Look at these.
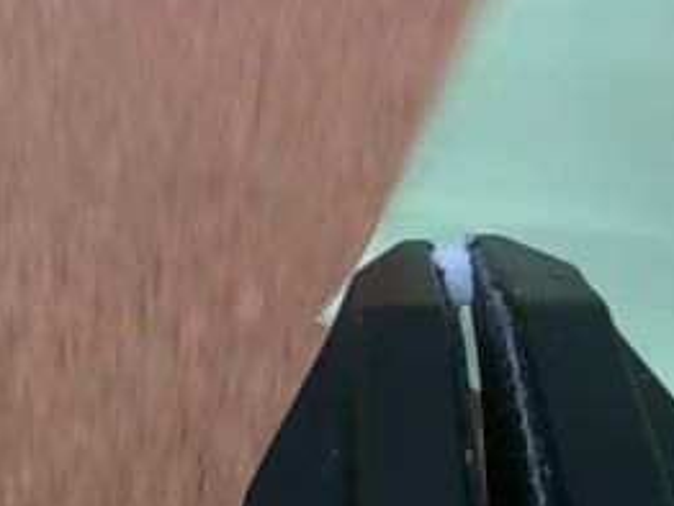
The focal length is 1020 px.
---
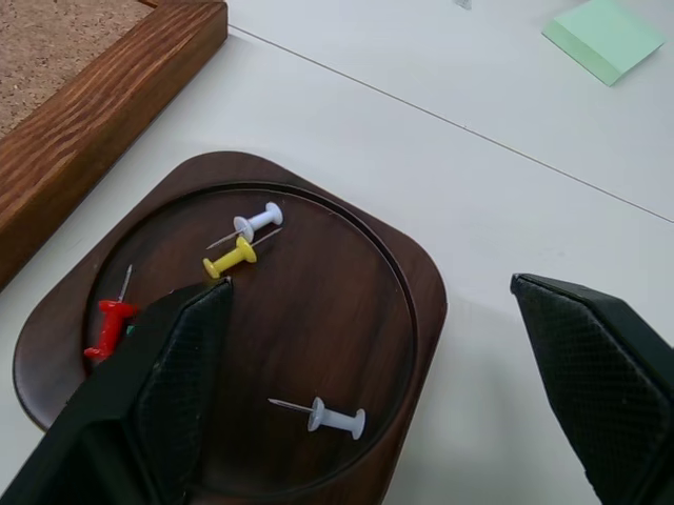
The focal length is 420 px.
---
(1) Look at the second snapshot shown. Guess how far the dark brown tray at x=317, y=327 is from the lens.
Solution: The depth of the dark brown tray at x=317, y=327 is 12 centimetres.
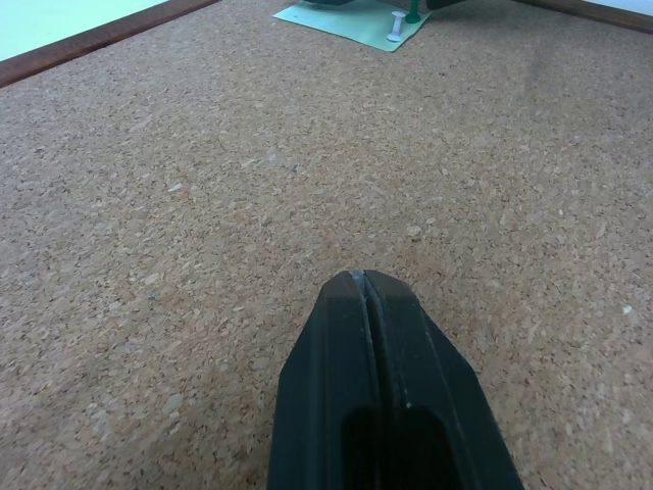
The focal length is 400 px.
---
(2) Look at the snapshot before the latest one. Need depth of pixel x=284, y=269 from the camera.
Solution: In camera coordinates, pixel x=284, y=269 has a depth of 12 centimetres.
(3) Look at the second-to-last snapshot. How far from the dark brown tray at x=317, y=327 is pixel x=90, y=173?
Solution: The distance separating pixel x=90, y=173 and the dark brown tray at x=317, y=327 is roughly 8 centimetres.
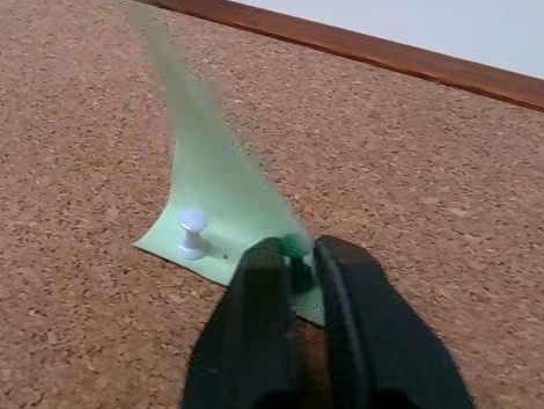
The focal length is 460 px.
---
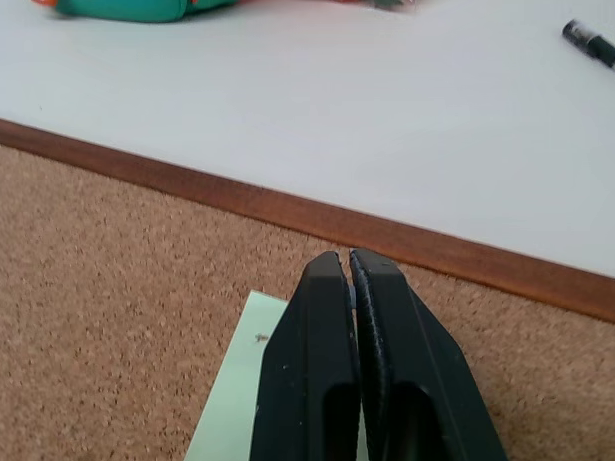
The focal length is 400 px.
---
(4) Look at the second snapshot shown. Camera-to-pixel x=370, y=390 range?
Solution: The picture puts pixel x=370, y=390 at a depth of 11 centimetres.
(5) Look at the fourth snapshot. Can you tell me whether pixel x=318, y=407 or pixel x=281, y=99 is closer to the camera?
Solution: Between pixel x=281, y=99 and pixel x=318, y=407, the nearer to the camera turns out to be pixel x=318, y=407.
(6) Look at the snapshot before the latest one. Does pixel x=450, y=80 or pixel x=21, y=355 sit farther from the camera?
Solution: Between pixel x=450, y=80 and pixel x=21, y=355, the greater distance from the camera belongs to pixel x=450, y=80.
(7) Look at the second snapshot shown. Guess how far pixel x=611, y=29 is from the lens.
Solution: Pixel x=611, y=29 sits 26 centimetres from the camera.
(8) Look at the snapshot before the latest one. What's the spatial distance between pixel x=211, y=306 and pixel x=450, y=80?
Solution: The actual distance between pixel x=211, y=306 and pixel x=450, y=80 is close to 12 centimetres.
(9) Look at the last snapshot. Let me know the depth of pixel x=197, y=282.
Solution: The camera sees pixel x=197, y=282 at a depth of 14 centimetres.
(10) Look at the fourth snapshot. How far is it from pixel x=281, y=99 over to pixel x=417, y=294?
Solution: In the real scene, pixel x=281, y=99 and pixel x=417, y=294 are separated by 8 centimetres, point to point.
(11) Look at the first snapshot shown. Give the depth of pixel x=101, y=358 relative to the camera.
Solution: Seen from the camera, pixel x=101, y=358 lies at a depth of 12 centimetres.
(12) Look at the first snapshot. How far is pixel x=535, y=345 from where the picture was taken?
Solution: In camera coordinates, pixel x=535, y=345 has a depth of 8 centimetres.
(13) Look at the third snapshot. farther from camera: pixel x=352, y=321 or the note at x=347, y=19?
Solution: Between pixel x=352, y=321 and the note at x=347, y=19, the one lying at greater depth is the note at x=347, y=19.
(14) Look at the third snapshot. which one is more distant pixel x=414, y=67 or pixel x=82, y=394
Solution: Given pixel x=414, y=67 and pixel x=82, y=394, the farther one from the lens is pixel x=414, y=67.
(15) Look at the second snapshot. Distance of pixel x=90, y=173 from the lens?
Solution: The range from the camera to pixel x=90, y=173 is 13 centimetres.
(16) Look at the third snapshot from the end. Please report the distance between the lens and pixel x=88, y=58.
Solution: The camera is separated from pixel x=88, y=58 by 19 centimetres.
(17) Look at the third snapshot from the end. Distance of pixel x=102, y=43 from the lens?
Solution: As far as I can tell, pixel x=102, y=43 is 20 centimetres from the camera.
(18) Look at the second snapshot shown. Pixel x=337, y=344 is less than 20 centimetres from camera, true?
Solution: yes
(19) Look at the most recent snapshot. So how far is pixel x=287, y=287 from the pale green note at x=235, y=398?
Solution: The straight-line distance between pixel x=287, y=287 and the pale green note at x=235, y=398 is 4 centimetres.
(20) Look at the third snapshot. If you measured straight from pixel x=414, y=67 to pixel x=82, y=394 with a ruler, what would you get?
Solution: The distance from pixel x=414, y=67 to pixel x=82, y=394 is 18 centimetres.
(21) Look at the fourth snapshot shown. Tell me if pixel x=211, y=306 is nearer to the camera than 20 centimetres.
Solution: yes
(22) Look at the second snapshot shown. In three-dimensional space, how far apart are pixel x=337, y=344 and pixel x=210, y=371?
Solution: The direct distance between pixel x=337, y=344 and pixel x=210, y=371 works out to 4 centimetres.
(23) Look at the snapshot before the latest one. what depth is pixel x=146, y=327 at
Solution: The distance from the camera to pixel x=146, y=327 is 10 centimetres.
